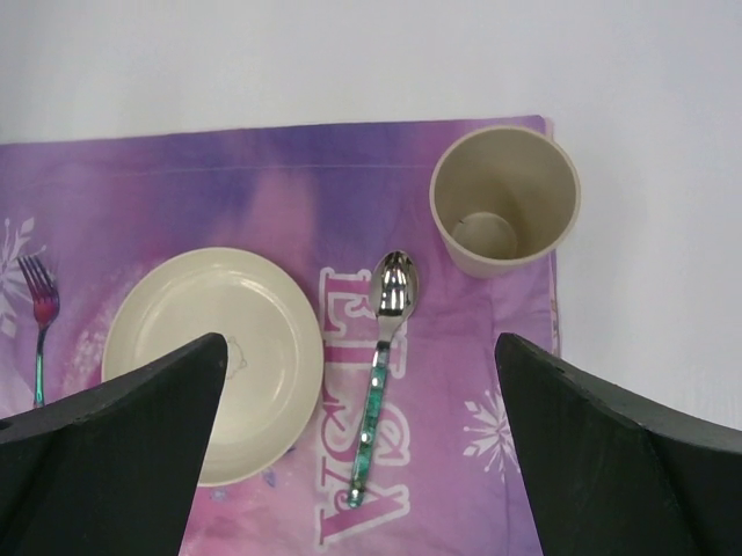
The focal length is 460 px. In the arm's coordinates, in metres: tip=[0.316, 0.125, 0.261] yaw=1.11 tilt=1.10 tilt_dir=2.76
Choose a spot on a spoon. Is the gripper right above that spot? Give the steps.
Spoon: at (392, 294)
Going straight down, the gripper lands at: (406, 369)
Gap right in the image ≈ -0.010 m
Gap up in the image ≈ 0.061 m
Image right, in the arm's axes = (cos(yaw), sin(yaw)) = (cos(1.11), sin(1.11)) = (0.445, 0.896)
Image up, in the arm's axes = (-sin(yaw), cos(yaw)) = (-0.896, 0.445)
Move = gap right · image right + gap up · image up = -0.010 · (0.445, 0.896) + 0.061 · (-0.896, 0.445) = (-0.059, 0.018) m
Target = tip + move = (0.316, 0.125) + (-0.059, 0.018) = (0.257, 0.143) m
Distance to move = √((-0.059)² + 0.018²) = 0.062 m
Lined up (within 0.02 m)? 0.062 ≥ 0.02, so no
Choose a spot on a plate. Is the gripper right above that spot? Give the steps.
Plate: at (230, 292)
Going straight down, the gripper lands at: (406, 369)
Gap right in the image ≈ -0.158 m
Gap up in the image ≈ 0.069 m
Image right, in the arm's axes = (cos(yaw), sin(yaw)) = (cos(1.11), sin(1.11)) = (0.445, 0.896)
Image up, in the arm's axes = (-sin(yaw), cos(yaw)) = (-0.896, 0.445)
Move = gap right · image right + gap up · image up = -0.158 · (0.445, 0.896) + 0.069 · (-0.896, 0.445) = (-0.132, -0.111) m
Target = tip + move = (0.316, 0.125) + (-0.132, -0.111) = (0.184, 0.014) m
Distance to move = √((-0.132)² + (-0.111)²) = 0.172 m
Lined up (within 0.02 m)? 0.172 ≥ 0.02, so no
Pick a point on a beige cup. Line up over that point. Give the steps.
Beige cup: at (503, 184)
Going straight down, the gripper lands at: (406, 369)
Gap right in the image ≈ 0.080 m
Gap up in the image ≈ 0.137 m
Image right, in the arm's axes = (cos(yaw), sin(yaw)) = (cos(1.11), sin(1.11)) = (0.445, 0.896)
Image up, in the arm's axes = (-sin(yaw), cos(yaw)) = (-0.896, 0.445)
Move = gap right · image right + gap up · image up = 0.080 · (0.445, 0.896) + 0.137 · (-0.896, 0.445) = (-0.087, 0.133) m
Target = tip + move = (0.316, 0.125) + (-0.087, 0.133) = (0.229, 0.258) m
Distance to move = √((-0.087)² + 0.133²) = 0.159 m
Lined up before moving (within 0.02 m)? 0.159 ≥ 0.02, so no
